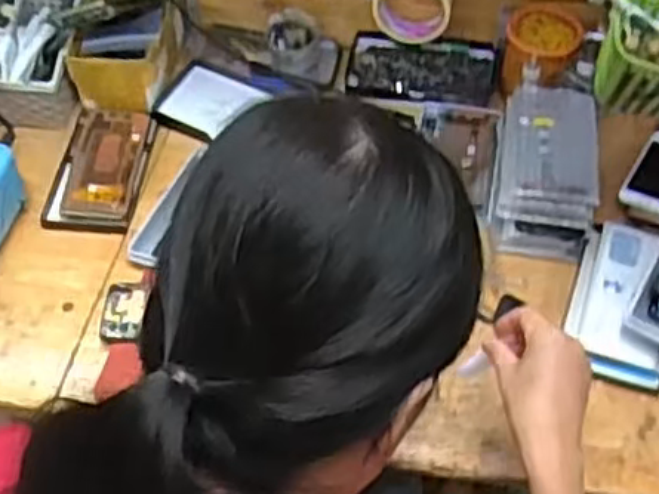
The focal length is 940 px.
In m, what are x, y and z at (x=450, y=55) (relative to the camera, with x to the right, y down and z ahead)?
(0.142, -0.225, 1.095)

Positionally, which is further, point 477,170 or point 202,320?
point 477,170

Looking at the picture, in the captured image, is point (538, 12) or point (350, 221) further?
point (538, 12)

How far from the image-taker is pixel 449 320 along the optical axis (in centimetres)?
45.3

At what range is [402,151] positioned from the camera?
43.4 centimetres

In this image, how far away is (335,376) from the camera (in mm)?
428

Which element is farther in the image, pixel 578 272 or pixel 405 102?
pixel 405 102

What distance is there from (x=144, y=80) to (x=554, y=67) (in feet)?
1.485

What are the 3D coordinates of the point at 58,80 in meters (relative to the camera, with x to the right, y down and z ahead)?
(-0.300, -0.184, 1.039)

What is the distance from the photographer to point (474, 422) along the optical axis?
0.842 m

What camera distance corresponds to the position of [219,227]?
42.4 cm

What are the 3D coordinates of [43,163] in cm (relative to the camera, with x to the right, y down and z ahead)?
(-31.5, -9.2, 103.4)

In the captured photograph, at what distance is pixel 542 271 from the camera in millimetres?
947

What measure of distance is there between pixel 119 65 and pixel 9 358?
1.113 ft

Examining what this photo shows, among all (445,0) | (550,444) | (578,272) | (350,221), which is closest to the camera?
(350,221)

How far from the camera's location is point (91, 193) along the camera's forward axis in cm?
100.6

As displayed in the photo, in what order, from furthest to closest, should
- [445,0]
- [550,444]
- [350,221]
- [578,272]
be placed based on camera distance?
[445,0] → [578,272] → [550,444] → [350,221]

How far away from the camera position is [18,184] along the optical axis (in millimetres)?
997

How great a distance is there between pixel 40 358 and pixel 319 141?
576 mm

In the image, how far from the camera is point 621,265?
915 mm

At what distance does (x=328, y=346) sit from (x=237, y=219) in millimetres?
70

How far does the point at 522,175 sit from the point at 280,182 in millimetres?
565

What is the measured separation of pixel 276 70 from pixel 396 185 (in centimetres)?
73.4
